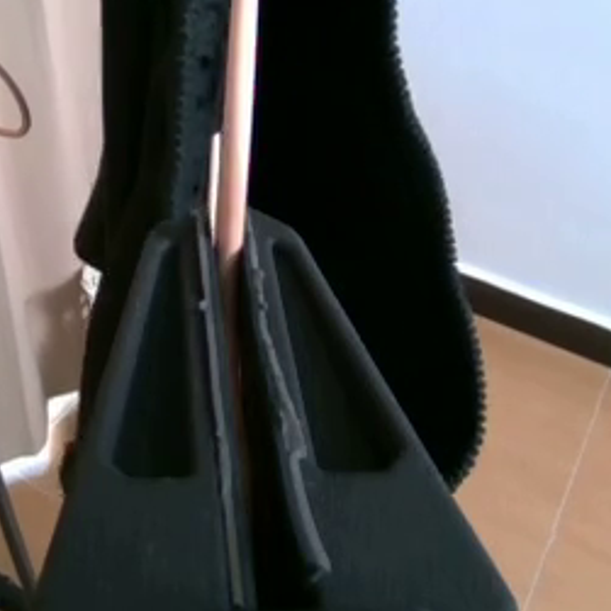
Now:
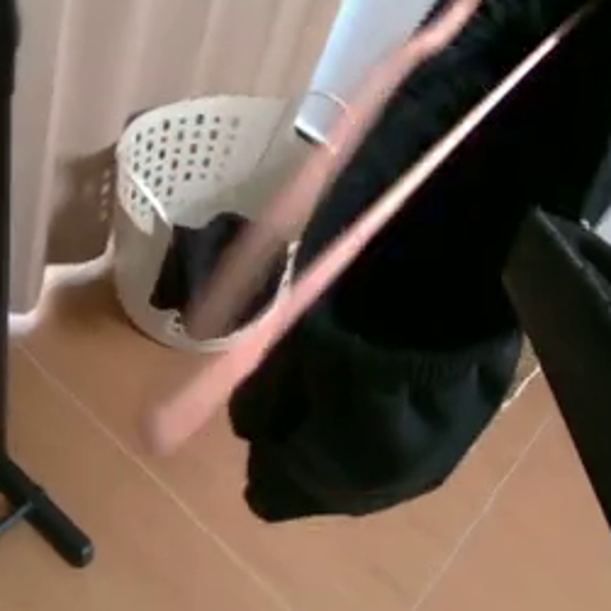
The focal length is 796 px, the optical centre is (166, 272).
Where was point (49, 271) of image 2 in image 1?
[53, 404]
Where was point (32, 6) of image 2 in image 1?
out of view
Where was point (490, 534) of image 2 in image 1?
[559, 567]
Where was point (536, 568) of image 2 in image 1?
out of view
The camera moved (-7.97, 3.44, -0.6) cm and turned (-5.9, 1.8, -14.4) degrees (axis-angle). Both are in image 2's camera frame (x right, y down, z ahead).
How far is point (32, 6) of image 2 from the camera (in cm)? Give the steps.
Match in image 1: out of view, so can't triangulate
Depth ≈ 98.8 cm
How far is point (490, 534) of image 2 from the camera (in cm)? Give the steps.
Match in image 1: (559, 567)
Lens distortion: small
Corrected for the turn = (559, 567) rotated by (5.9, -1.8, 14.4) degrees = (444, 554)
Shift in x = 444 - 490 = -46 px
Pixels from centre = 444 - 166 = 278 px
Depth = (focal length · move right - pixels from centre · move ahead) / shift = (796 · (-7.97) - 278 · (-0.6)) / (-46) = (-6344.12 - (-166.8)) / (-46) = -6177.32 / (-46) = 134.3 cm
